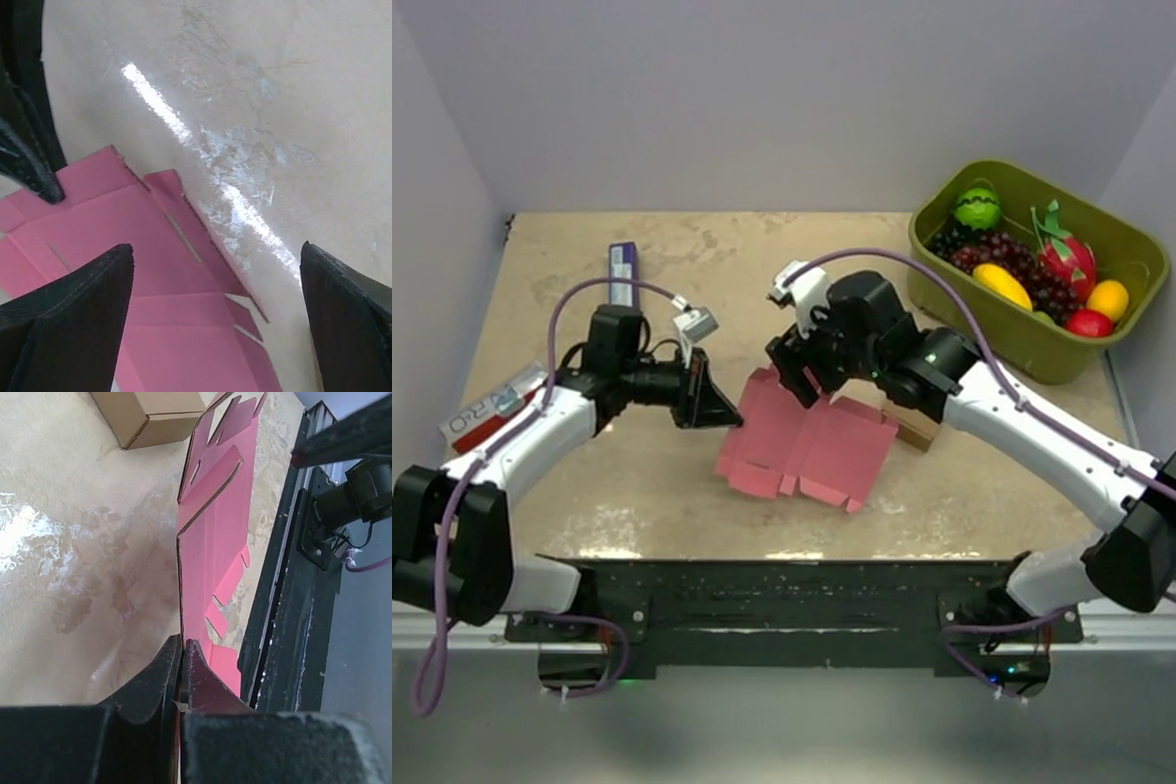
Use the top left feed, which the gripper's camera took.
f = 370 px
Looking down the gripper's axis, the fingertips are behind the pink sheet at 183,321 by 0.7 centimetres.
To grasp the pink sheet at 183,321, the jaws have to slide left.
